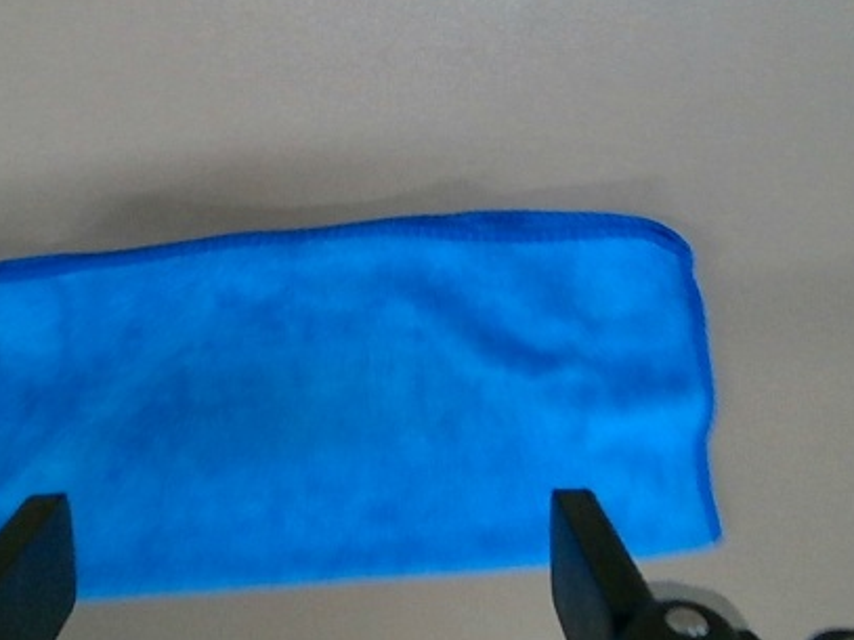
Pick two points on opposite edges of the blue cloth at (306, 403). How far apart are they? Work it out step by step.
Actual span ≈ 14.2 cm
Edges: (301, 231), (312, 579)
Span in the image = √((312 - 301)² + (579 - 231)²) = 348 px
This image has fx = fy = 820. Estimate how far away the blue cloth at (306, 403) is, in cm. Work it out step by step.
Distance from the camera = focal length × actual span / span in the image = 820 × 14.2 / 348 = 33.5 cm
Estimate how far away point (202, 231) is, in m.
0.314
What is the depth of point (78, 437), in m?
0.320
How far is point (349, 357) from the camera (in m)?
0.314
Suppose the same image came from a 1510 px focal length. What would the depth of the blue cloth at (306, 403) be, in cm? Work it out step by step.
Distance from the camera = focal length × actual span / span in the image = 1510 × 14.2 / 348 = 61.6 cm
